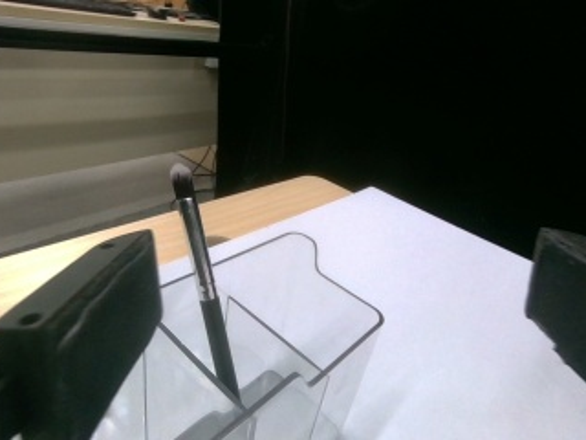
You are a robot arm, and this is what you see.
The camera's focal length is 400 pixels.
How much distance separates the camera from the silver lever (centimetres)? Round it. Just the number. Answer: Not visible.
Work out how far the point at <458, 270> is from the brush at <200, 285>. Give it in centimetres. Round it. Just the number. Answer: 30
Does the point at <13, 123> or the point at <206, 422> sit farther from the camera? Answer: point at <13, 123>
